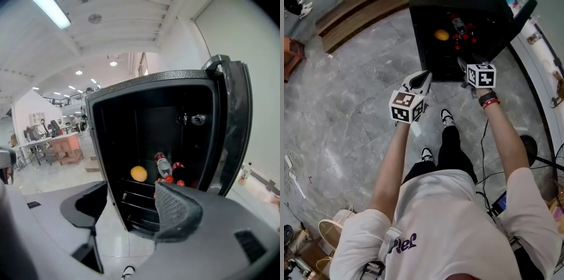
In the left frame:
(1) Distance, the red cap @ [170, 178] to the surface at [146, 117]? (in meters)
Solution: 0.36 m
(2) Which one is more in the foreground, the red cap @ [170, 178] or the surface at [172, 128]?
Solution: the red cap @ [170, 178]
(3) At what distance from the camera does the surface at [199, 166] appear? (in meters)
Solution: 0.21 m
